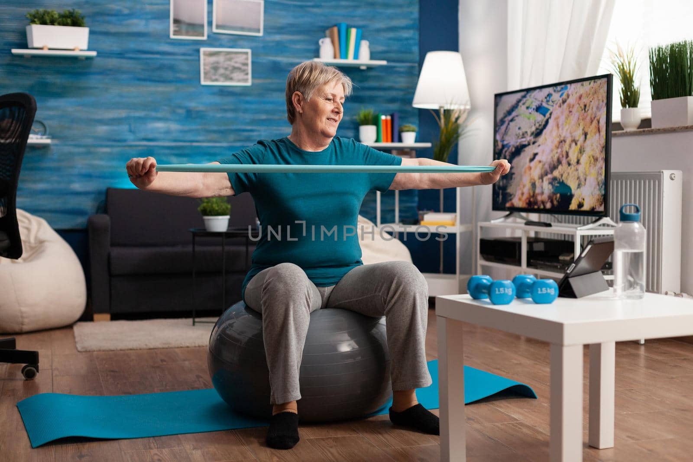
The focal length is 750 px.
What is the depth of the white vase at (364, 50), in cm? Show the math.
Endpoints: (365, 39), (363, 61)
Physical size ≈ 15.3 cm
Size in the image = sqrt((365 - 363)^2 + (61 - 39)^2) = 22 px
Distance from the camera = focal length * physical size / size in the image = 750 * 15.3 / 22 = 521.6 cm
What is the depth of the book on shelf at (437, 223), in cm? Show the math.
Endpoints: (420, 223), (455, 223)
Physical size ≈ 22.5 cm
Size in the image = 455 - 420 = 35 px
Distance from the camera = focal length * physical size / size in the image = 750 * 22.5 / 35 = 482.1 cm
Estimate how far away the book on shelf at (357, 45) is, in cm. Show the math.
Endpoints: (359, 28), (356, 59)
Physical size ≈ 22.2 cm
Size in the image = sqrt((359 - 356)^2 + (59 - 28)^2) = 31 px
Distance from the camera = focal length * physical size / size in the image = 750 * 22.2 / 31 = 537.1 cm
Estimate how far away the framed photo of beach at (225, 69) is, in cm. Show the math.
Endpoints: (199, 66), (251, 66)
Physical size ≈ 35.5 cm
Size in the image = 251 - 199 = 52 px
Distance from the camera = focal length * physical size / size in the image = 750 * 35.5 / 52 = 512.0 cm
